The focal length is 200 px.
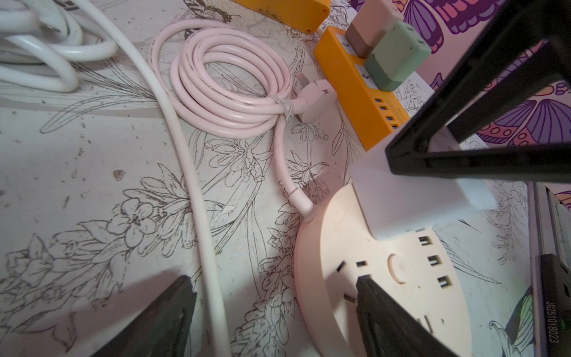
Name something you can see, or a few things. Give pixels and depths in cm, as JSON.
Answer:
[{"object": "socket", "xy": [398, 278], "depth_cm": 10.5}]

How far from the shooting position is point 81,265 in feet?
0.282

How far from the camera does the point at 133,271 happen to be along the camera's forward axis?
0.092m

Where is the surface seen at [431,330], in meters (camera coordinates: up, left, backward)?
(-0.073, -0.077, -0.099)

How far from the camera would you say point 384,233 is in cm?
10.8

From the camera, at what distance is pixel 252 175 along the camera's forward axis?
13.9cm

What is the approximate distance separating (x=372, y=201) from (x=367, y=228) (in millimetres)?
15

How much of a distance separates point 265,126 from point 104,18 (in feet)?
0.403

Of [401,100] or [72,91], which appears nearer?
[72,91]

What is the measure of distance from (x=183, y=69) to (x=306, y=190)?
121mm

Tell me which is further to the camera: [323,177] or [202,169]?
[323,177]

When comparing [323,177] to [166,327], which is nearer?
[166,327]

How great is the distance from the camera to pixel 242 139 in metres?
0.150

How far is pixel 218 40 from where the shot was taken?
16.7 cm

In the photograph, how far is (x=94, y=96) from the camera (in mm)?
121

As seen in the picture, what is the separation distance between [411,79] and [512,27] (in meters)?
0.357

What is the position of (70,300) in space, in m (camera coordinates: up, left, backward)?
(-0.047, 0.083, -0.080)

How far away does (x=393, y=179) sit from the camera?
0.340 feet
